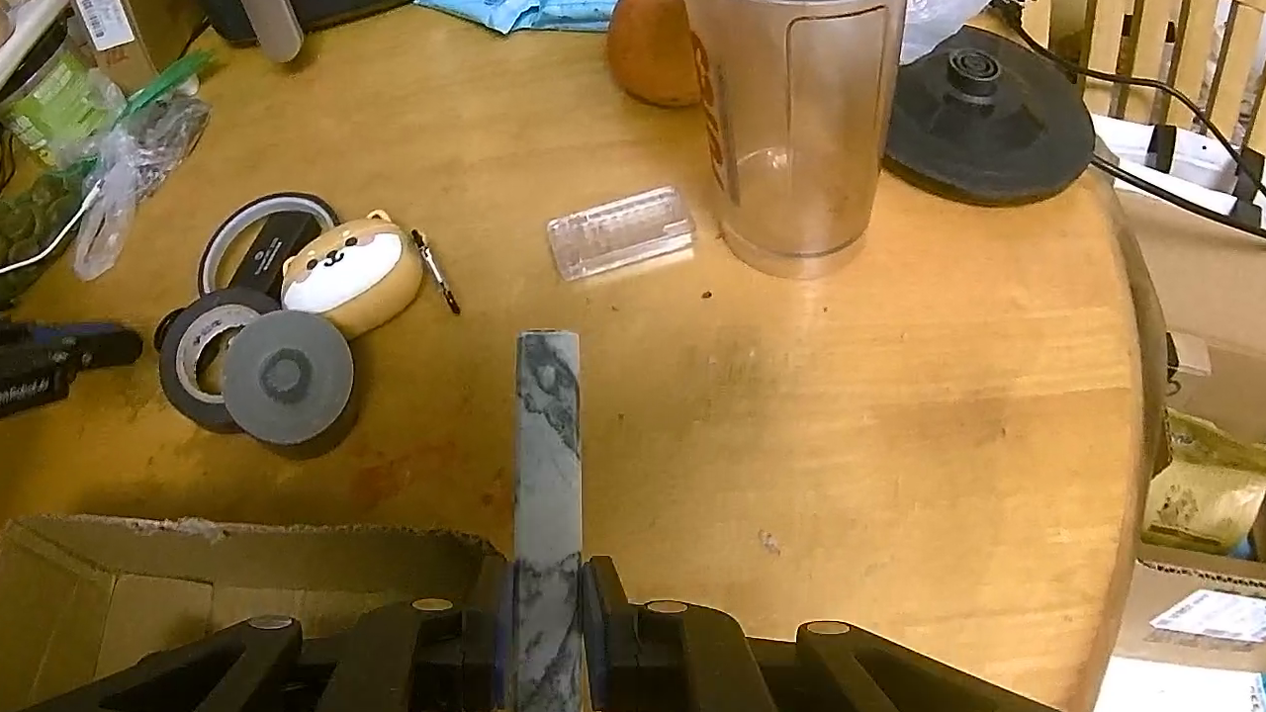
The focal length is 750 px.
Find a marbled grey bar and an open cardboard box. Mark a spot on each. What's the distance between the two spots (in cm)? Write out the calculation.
Marbled grey bar: pixel (547, 502), depth: about 12.5 cm
Open cardboard box: pixel (180, 581), depth: about 30.7 cm
Gap in the image plane: about 18.3 cm
Depth gap = 30.7 - 12.5 = 18.2 cm
Distance = sqrt(gap in the image plane^2 + depth gap^2) = sqrt(18.3^2 + 18.2^2) = 25.8 cm
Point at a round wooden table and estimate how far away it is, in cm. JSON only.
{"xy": [904, 424], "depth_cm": 27.4}
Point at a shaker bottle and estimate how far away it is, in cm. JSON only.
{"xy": [793, 36], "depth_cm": 20.6}
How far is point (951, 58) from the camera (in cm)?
31.6
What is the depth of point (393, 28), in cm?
51.4
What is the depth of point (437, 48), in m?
0.48
